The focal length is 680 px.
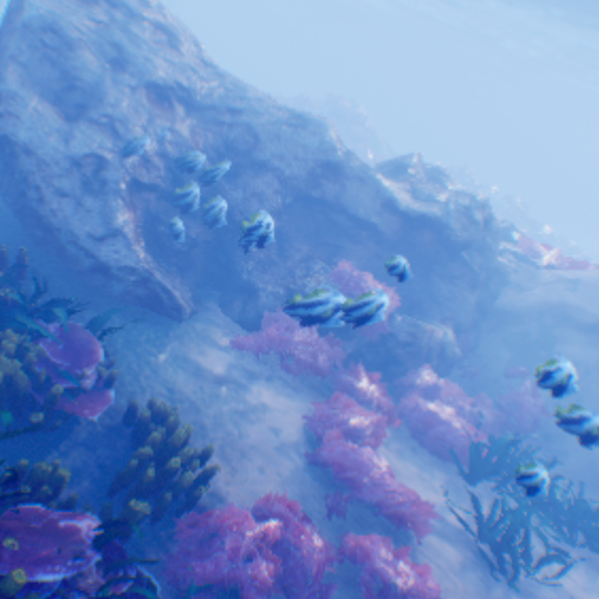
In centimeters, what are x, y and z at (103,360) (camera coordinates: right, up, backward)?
(-257, -76, -868)

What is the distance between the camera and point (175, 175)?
1194 centimetres

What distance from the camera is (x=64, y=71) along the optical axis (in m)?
11.5

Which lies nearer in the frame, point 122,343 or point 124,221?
point 122,343

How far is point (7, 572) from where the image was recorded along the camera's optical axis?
5187 millimetres

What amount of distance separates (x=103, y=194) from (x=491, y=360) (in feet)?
30.5

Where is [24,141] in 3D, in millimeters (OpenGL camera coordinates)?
(-4370, 2517, -10309)

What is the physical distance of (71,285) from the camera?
979cm

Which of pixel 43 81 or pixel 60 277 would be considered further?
pixel 43 81

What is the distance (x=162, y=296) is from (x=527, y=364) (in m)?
8.62

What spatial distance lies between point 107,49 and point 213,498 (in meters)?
8.55

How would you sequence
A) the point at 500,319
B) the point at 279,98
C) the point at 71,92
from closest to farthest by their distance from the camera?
the point at 71,92
the point at 500,319
the point at 279,98

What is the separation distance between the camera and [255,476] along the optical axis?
8648 mm

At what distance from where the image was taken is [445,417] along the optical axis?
11980 mm

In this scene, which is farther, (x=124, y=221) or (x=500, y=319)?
(x=500, y=319)

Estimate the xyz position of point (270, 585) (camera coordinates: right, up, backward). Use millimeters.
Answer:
(-331, -2934, -7210)

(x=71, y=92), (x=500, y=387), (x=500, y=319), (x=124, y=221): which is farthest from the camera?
(x=500, y=319)

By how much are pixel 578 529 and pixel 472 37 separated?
179 ft

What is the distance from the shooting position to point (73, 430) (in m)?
7.76

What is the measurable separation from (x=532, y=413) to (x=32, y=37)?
11961mm

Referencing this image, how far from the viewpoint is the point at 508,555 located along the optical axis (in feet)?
30.3

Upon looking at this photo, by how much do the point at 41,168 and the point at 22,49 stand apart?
8.12 feet

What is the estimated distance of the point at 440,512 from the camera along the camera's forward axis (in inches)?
400
